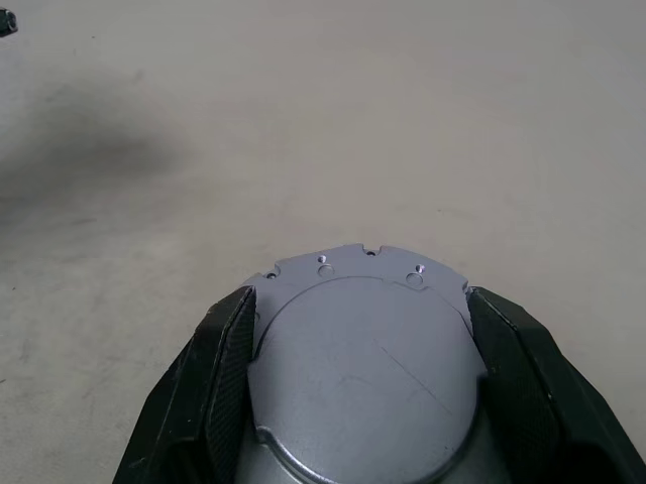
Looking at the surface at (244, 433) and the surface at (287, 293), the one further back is the surface at (287, 293).
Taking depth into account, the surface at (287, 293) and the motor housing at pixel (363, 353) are 2.6 centimeters apart.
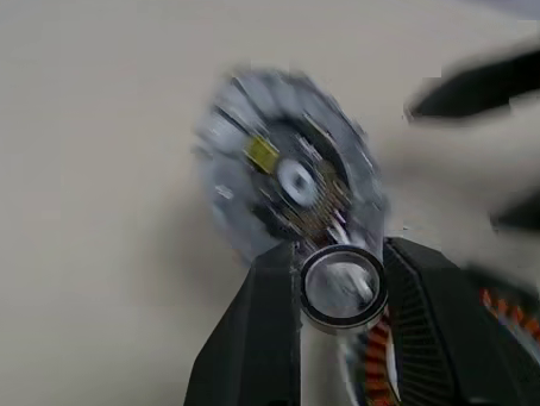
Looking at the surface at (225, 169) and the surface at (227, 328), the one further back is the surface at (225, 169).
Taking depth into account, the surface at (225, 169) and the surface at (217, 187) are 0.7 centimeters apart.
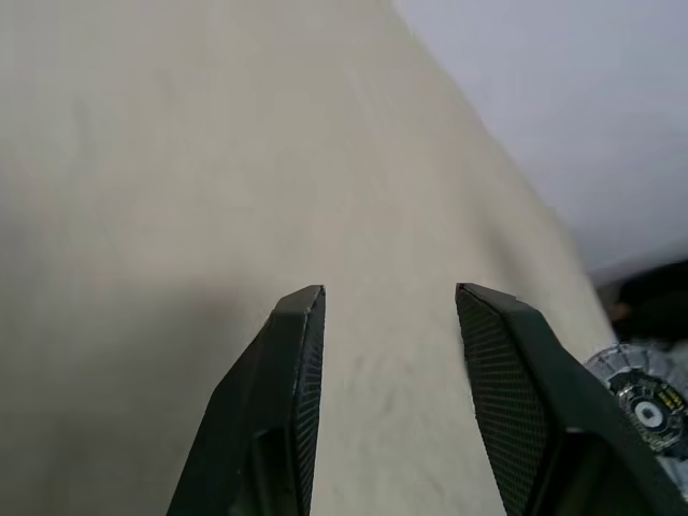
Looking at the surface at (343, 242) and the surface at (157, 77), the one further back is the surface at (343, 242).
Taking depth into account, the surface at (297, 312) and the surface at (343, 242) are 15.2 centimeters apart.
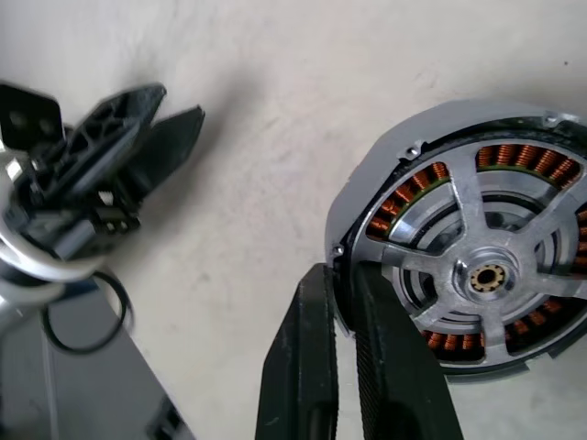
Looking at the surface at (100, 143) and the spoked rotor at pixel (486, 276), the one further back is the surface at (100, 143).
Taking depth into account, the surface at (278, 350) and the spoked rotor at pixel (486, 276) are 5.7 centimeters apart.
